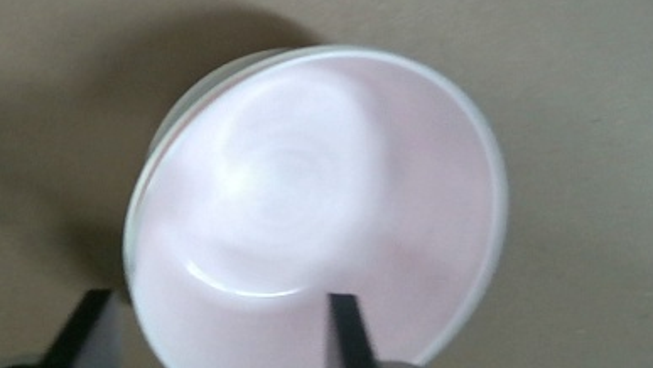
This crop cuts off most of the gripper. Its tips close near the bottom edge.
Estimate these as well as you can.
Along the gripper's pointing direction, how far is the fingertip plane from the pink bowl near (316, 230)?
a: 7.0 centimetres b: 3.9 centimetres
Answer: a
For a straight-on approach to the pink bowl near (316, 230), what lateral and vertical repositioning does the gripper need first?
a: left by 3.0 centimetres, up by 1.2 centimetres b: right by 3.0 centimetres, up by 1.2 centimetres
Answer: b
